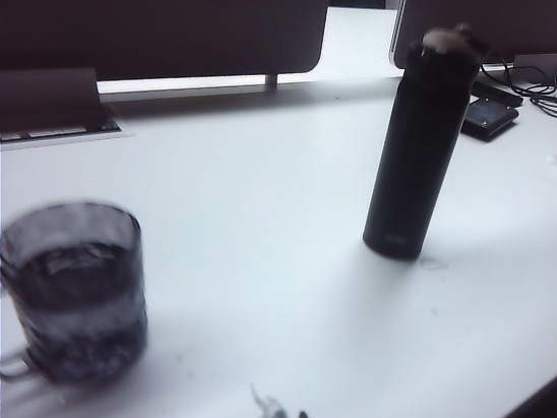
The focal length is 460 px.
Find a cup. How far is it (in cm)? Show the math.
Location: (71, 256)
Endpoints: (73, 203), (73, 382)
Size in pixels = 382 - 203 = 179 px
Actual size ~ 11.5 cm
Distance from the camera = focal length * actual size / size in pixels = 460 * 11.5 / 179 = 29.6 cm
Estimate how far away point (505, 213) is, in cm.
60.0
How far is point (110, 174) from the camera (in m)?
0.523
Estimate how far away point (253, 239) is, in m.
0.464
